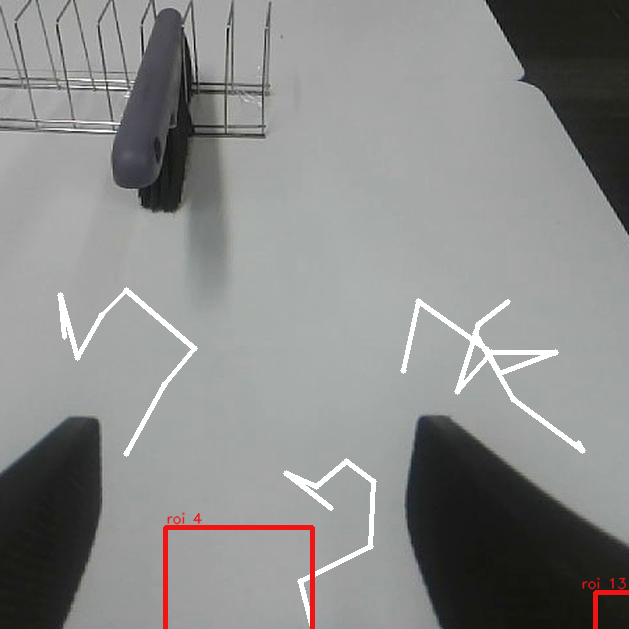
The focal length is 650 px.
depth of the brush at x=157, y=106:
43.7 centimetres
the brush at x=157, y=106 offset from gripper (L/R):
5.8 centimetres left
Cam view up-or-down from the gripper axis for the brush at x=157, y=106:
Up
